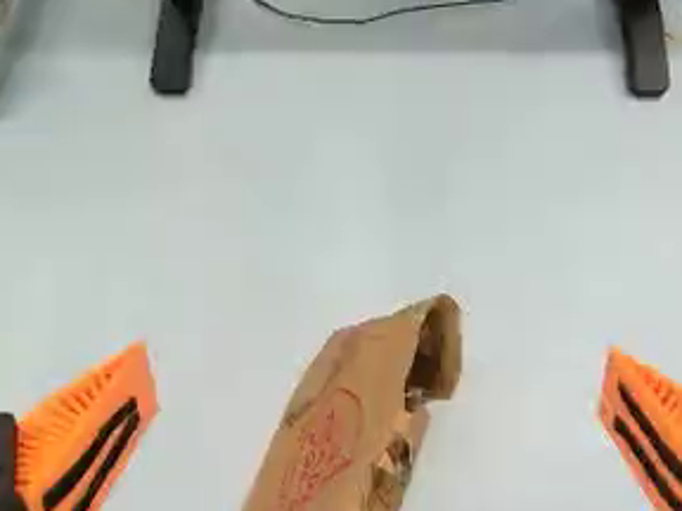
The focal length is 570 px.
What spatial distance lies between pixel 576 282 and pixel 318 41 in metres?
0.636

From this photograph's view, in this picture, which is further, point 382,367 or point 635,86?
point 635,86

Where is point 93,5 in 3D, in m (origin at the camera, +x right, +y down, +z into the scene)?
(-0.477, -0.485, 1.120)

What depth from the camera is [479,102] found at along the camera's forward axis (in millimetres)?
989

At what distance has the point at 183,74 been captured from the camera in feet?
3.367

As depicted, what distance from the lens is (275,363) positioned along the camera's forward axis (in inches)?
33.57

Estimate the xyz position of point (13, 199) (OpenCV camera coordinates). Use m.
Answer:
(-0.545, -0.093, 0.979)

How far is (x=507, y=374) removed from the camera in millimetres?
821

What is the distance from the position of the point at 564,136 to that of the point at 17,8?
105.9 centimetres

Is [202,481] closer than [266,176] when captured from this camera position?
Yes

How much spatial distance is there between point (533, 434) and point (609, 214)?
0.376m

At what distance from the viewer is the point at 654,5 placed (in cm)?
97.2

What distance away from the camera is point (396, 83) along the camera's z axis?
1015 millimetres

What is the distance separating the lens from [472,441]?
792mm

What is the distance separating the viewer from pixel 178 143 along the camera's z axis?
0.998 meters

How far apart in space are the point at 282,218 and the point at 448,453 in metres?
0.442

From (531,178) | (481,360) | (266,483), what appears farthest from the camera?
(531,178)

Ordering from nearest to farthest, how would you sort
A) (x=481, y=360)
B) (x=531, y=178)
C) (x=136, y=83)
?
1. (x=481, y=360)
2. (x=531, y=178)
3. (x=136, y=83)

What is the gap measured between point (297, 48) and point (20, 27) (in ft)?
1.753

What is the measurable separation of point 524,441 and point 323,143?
57.5 centimetres

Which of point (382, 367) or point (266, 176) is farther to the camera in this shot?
point (266, 176)

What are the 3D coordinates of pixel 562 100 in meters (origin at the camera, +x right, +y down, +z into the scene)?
(0.397, -0.276, 0.979)

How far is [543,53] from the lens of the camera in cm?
101.7
